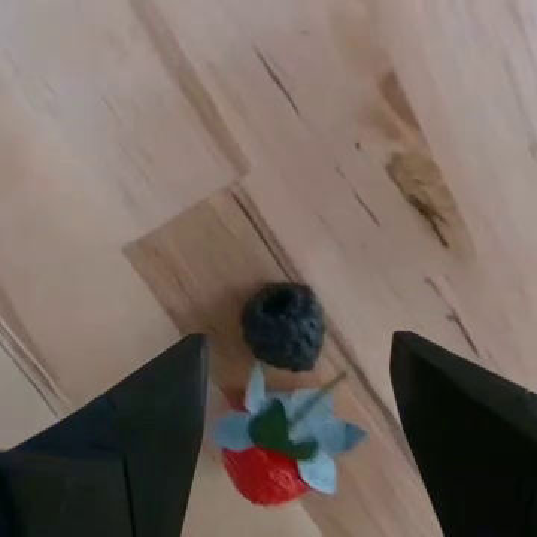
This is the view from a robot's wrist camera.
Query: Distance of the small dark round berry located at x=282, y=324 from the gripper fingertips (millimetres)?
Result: 20 millimetres
